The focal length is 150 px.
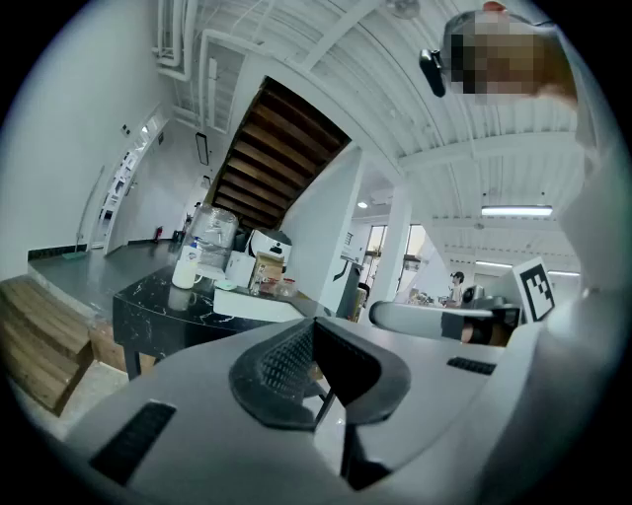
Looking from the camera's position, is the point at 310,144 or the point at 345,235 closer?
the point at 345,235

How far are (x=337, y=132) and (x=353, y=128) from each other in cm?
34.4

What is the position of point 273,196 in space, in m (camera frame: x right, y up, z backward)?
(-0.705, 0.892, -2.372)

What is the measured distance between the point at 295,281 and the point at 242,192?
5.754 feet

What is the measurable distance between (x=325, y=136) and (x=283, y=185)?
3.177 ft

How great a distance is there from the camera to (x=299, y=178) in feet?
6.922

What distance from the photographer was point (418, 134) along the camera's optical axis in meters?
1.277

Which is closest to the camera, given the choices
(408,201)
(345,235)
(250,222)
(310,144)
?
(345,235)

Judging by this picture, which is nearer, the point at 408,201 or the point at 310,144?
the point at 310,144

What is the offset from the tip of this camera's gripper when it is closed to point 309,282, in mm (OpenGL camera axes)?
(-66, -298, -1450)

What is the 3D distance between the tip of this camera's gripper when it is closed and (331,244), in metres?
1.410

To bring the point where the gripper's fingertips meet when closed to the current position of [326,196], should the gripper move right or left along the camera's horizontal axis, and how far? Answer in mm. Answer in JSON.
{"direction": "right", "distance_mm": 140}

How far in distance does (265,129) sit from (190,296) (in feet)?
6.603

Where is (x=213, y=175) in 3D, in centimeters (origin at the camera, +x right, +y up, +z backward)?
(-315.8, 233.7, -383.6)

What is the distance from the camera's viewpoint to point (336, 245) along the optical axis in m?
1.449

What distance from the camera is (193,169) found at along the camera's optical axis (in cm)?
299.1

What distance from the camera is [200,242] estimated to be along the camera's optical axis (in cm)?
138.0

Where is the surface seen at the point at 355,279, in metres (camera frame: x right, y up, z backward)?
(0.545, -0.410, -1.968)

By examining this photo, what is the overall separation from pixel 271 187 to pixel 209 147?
2118mm

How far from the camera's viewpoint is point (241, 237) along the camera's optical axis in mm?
2260

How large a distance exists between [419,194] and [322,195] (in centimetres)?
179.5

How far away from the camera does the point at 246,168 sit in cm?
187.8

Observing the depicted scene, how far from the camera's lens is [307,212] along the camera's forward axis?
6.971 feet

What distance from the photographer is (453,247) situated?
336.2 centimetres

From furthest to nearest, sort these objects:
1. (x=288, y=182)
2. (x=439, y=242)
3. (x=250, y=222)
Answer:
(x=439, y=242)
(x=250, y=222)
(x=288, y=182)

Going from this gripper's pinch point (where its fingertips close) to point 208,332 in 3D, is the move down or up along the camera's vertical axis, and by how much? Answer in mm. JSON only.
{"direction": "down", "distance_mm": 152}

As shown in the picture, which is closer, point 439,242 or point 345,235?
point 345,235
